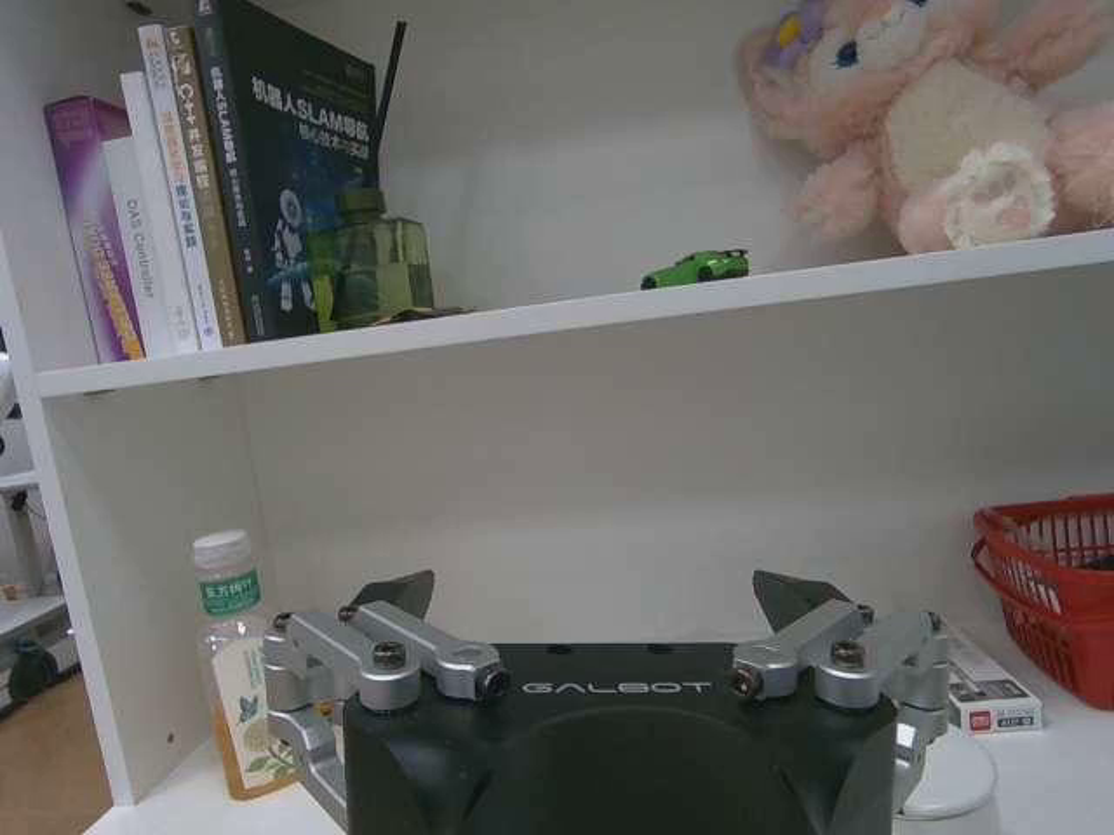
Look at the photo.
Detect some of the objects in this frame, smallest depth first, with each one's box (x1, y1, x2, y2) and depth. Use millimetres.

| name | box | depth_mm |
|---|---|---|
| white round container | [893, 727, 1001, 835] | 311 |
| green toy car | [641, 249, 750, 291] | 471 |
| book | [139, 24, 223, 350] | 493 |
| red plastic basket | [971, 494, 1114, 710] | 500 |
| white box | [947, 625, 1043, 734] | 501 |
| book | [165, 26, 245, 346] | 508 |
| pink plush toy | [740, 0, 1114, 252] | 509 |
| book | [45, 97, 144, 362] | 519 |
| book | [120, 71, 198, 353] | 521 |
| book | [103, 136, 176, 357] | 523 |
| book | [195, 0, 376, 341] | 555 |
| green glass bottle | [310, 188, 435, 331] | 559 |
| white box | [47, 630, 80, 673] | 2549 |

